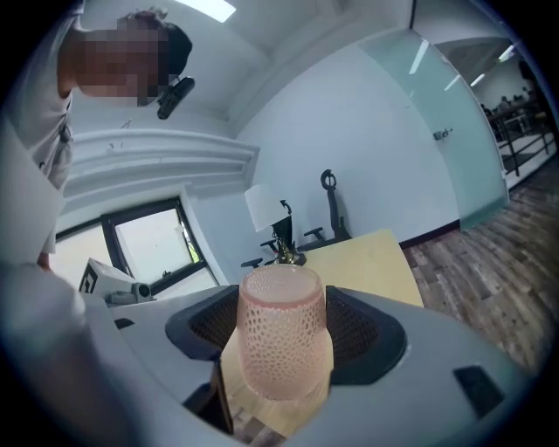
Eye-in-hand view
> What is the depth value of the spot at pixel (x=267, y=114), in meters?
1.597 m
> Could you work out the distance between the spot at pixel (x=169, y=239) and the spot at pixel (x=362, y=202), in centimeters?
231.6 cm
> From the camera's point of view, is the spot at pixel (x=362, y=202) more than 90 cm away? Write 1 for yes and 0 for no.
1
